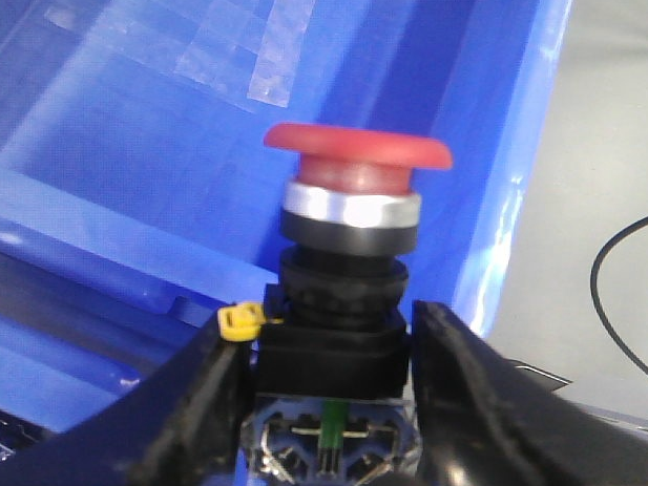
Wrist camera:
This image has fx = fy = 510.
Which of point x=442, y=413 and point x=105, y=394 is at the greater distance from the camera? point x=105, y=394
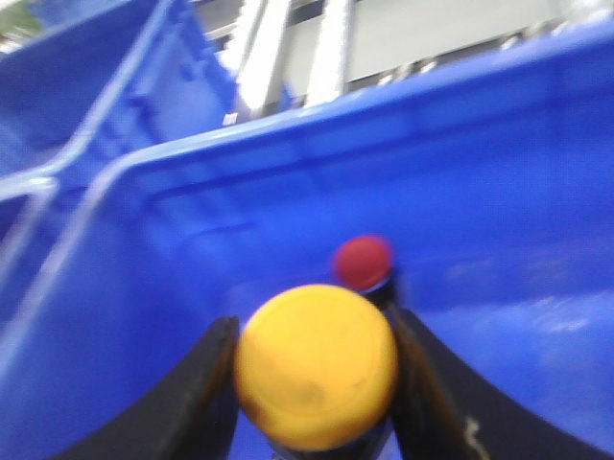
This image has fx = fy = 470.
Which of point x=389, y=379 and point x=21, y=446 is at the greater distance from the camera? point x=21, y=446
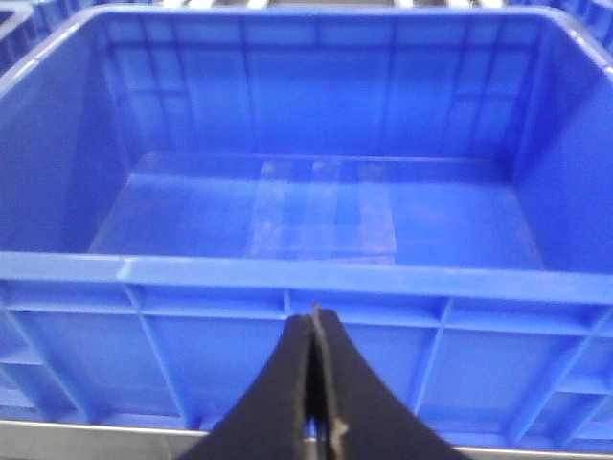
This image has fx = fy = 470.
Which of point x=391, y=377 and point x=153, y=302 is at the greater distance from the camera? point x=391, y=377
